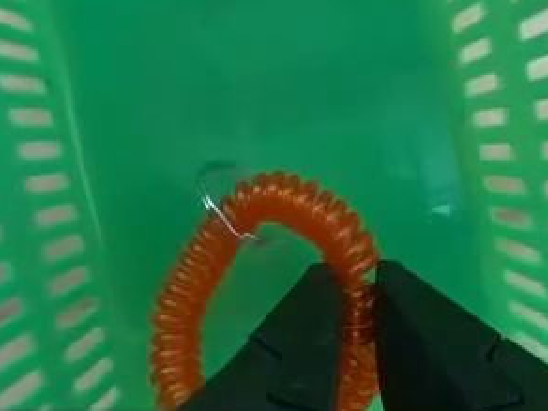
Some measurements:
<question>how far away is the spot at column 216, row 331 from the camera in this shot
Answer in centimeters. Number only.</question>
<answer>14.3</answer>
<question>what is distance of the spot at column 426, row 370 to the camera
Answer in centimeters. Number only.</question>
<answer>7.3</answer>
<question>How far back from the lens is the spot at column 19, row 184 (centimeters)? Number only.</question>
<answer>12.0</answer>
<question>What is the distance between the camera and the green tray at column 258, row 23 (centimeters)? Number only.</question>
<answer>13.3</answer>
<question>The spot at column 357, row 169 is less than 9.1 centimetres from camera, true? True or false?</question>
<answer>false</answer>
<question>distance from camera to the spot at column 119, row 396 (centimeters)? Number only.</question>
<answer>14.3</answer>
